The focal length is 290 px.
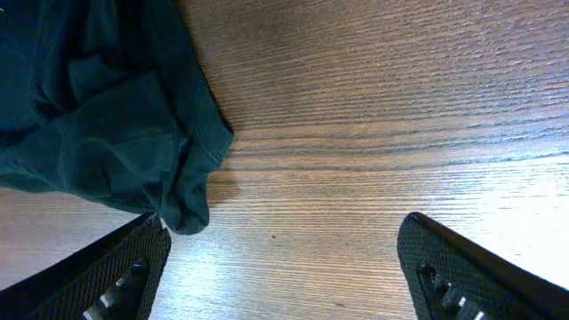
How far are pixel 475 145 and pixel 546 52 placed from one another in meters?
0.050

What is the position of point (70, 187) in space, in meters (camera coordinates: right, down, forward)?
(-0.136, 0.018, 0.184)

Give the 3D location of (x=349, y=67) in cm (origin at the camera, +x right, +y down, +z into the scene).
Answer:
(3.8, -5.1, 15.9)

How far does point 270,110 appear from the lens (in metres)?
0.181

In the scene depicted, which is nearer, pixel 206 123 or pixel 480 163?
pixel 480 163

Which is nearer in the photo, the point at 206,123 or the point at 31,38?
the point at 206,123

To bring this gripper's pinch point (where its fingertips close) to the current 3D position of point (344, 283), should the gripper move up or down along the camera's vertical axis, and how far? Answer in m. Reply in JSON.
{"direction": "down", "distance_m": 0.051}

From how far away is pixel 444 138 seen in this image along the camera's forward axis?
154mm

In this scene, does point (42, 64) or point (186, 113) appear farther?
point (42, 64)

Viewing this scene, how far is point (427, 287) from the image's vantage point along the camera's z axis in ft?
0.268

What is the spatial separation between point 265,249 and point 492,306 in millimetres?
170

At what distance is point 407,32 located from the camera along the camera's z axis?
146 mm

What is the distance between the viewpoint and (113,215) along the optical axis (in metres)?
0.254

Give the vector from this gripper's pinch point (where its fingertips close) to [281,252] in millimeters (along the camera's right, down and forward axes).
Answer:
(0, 33, 114)

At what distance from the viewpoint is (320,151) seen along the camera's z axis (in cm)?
17.8

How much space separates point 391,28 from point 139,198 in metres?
0.195

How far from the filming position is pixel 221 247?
0.225 m

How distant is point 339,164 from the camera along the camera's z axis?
0.580ft

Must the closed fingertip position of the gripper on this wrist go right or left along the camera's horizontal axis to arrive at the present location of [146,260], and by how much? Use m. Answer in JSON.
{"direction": "left", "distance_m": 0.039}

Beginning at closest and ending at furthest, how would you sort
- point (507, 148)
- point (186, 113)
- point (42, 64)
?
1. point (507, 148)
2. point (186, 113)
3. point (42, 64)

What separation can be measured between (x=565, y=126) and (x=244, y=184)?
0.584ft

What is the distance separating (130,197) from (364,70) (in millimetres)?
179

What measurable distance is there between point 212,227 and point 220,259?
0.029 m

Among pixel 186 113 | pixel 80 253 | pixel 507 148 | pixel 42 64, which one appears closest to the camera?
pixel 80 253

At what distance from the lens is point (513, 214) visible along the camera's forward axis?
154 mm

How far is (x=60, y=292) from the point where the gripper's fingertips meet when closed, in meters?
0.059

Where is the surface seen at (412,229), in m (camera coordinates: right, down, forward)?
(0.039, 0.022, 0.087)
